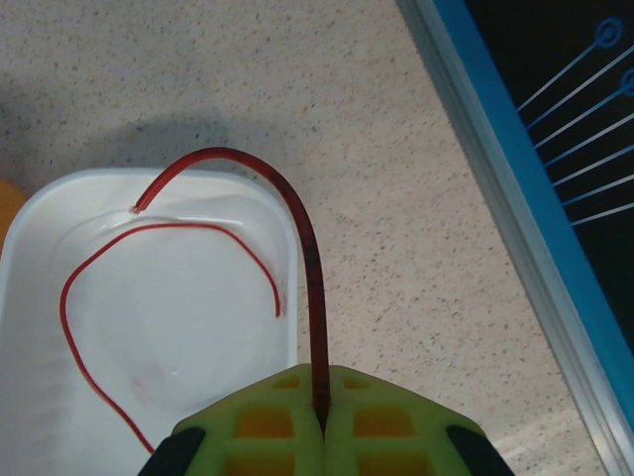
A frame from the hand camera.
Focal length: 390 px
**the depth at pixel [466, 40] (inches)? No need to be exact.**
~14 in

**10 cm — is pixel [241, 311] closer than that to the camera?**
no

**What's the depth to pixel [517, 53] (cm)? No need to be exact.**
~32 cm

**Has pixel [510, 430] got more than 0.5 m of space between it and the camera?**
no

